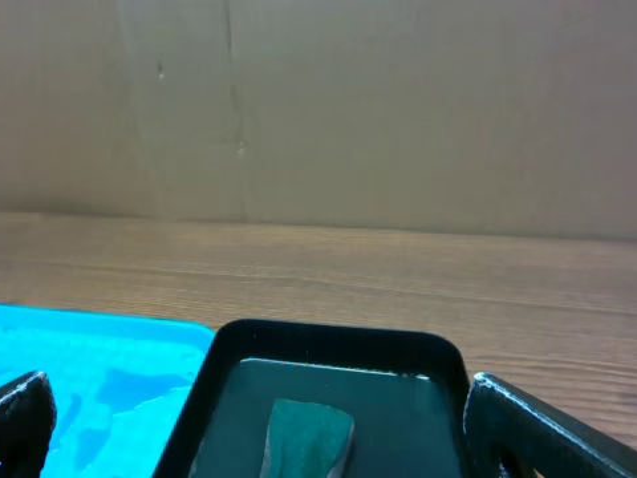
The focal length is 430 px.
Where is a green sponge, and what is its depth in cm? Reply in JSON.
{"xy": [309, 426], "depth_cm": 27.5}
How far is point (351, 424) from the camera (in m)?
0.28
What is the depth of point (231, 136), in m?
0.60
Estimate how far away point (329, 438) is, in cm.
26.7
